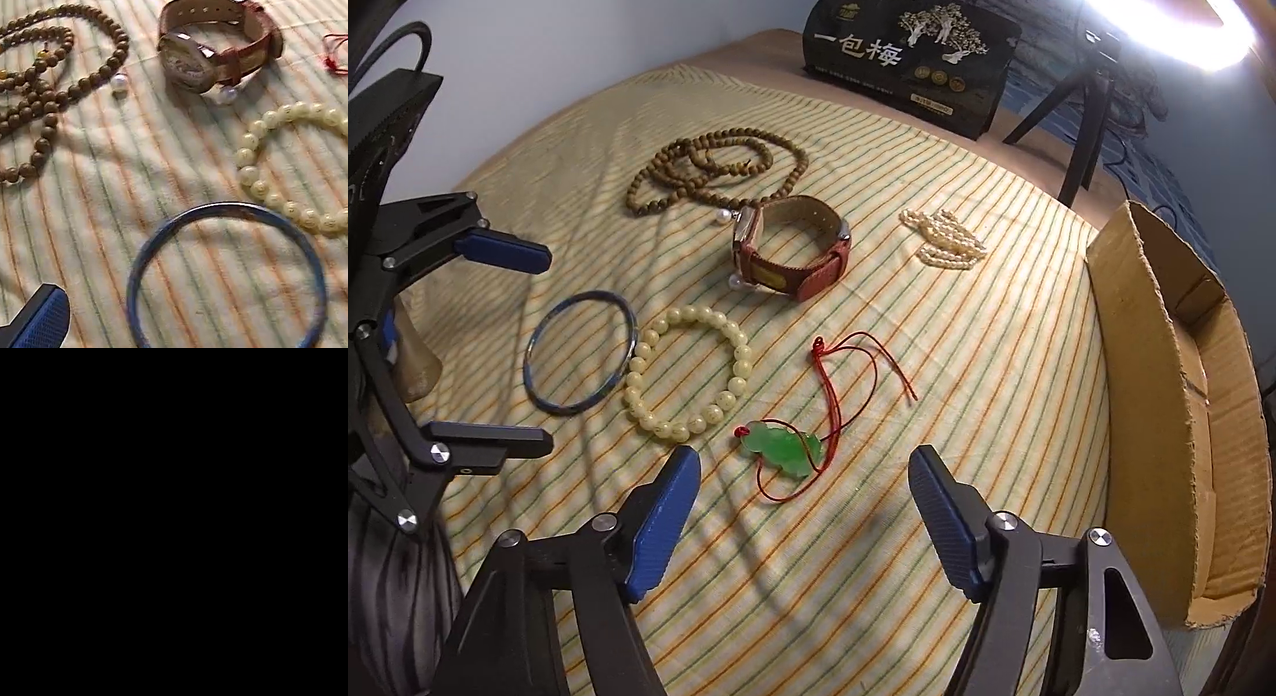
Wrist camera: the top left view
### how far away is the surface at <251, 187> from the surface at <204, 131>
Roughly is fine. Don't use digits.
Three centimetres.

### Please tell me the depth of the surface at <267, 238> as seen from the camera. Roughly is fine. Don't use digits.
Thirteen centimetres.

### Quick one: the surface at <204, 131> nearer the lens than the surface at <94, 31>? (Y/N)
Y.

### the depth at the surface at <147, 14>? Roughly is fine. Don't use digits.
Twenty-one centimetres.

